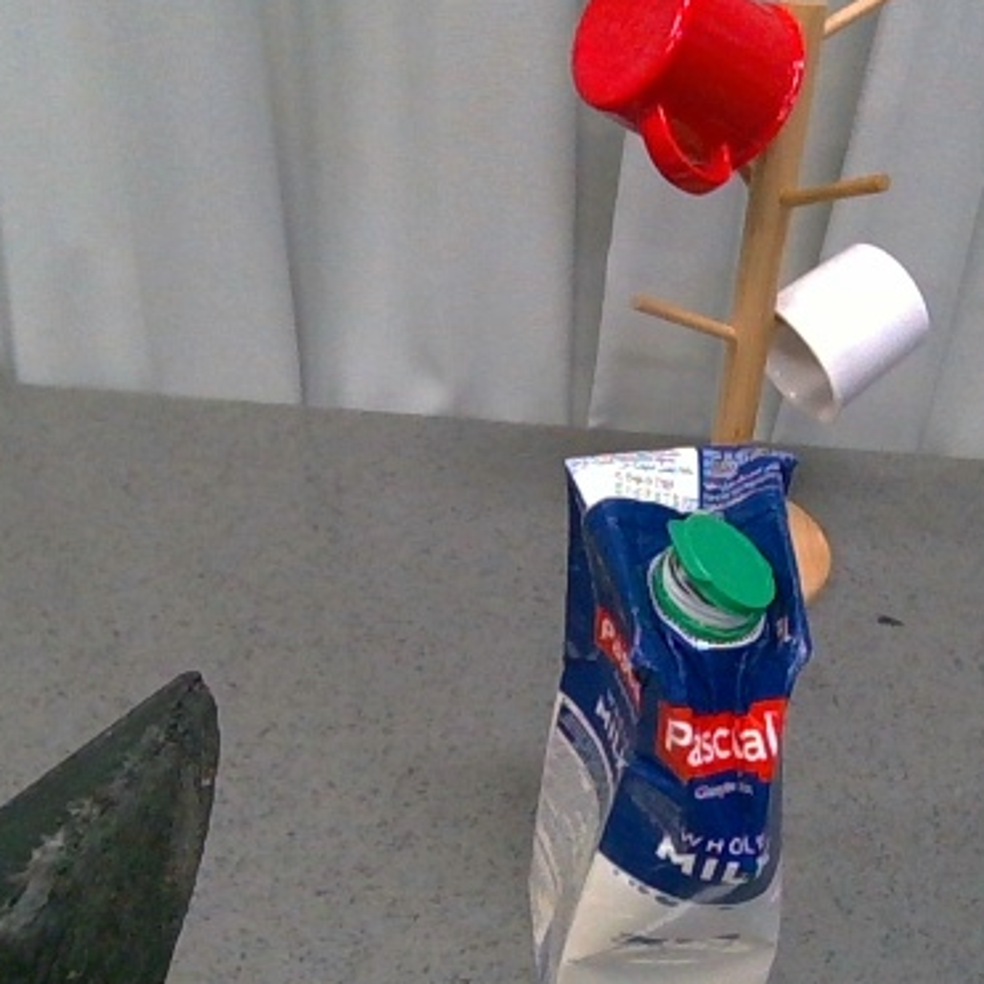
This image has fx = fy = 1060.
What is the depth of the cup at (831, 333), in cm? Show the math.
Real size: about 8.7 cm
Opposite edges: (774, 384), (903, 270)
Size in pixels = sqrt((903 - 774)^2 + (384 - 270)^2) = 172 px
Depth = focal length * real size / size in pixels = 1060 * 8.7 / 172 = 53.6 cm
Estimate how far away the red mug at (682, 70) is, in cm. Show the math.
Real size: about 9.2 cm
Opposite edges: (581, 17), (780, 122)
Size in pixels = sqrt((780 - 581)^2 + (122 - 17)^2) = 225 px
Depth = focal length * real size / size in pixels = 1060 * 9.2 / 225 = 43.3 cm
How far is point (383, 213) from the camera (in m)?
0.664
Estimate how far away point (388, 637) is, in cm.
53.5
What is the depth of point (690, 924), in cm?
30.2
